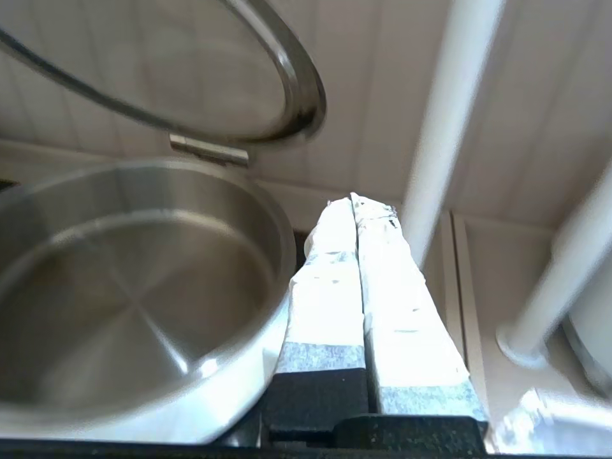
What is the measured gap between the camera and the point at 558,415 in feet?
0.956

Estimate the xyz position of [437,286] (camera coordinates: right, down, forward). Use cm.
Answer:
(16.1, 7.0, 49.6)

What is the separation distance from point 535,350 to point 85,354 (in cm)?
46.2

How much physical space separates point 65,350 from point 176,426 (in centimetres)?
18.6

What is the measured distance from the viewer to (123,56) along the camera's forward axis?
21.92 inches

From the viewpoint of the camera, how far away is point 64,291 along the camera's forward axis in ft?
1.488

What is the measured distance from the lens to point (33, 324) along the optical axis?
1.378 feet

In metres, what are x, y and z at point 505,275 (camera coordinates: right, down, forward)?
(0.260, 0.060, 0.522)

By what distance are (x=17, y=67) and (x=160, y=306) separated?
0.436 m

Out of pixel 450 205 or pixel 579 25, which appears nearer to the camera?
pixel 579 25

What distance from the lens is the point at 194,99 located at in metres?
0.571

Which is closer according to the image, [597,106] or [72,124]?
[597,106]

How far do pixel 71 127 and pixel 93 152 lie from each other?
47 millimetres

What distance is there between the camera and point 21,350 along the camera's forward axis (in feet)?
1.303

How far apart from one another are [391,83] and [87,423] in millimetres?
454

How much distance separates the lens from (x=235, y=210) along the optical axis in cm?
48.5

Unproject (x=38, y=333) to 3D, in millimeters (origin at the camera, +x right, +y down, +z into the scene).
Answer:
(-267, 104, 416)

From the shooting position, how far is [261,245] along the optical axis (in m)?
0.459

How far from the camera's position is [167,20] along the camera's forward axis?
1.685 ft

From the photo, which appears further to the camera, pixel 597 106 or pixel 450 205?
pixel 450 205

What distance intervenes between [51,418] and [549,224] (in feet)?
2.024
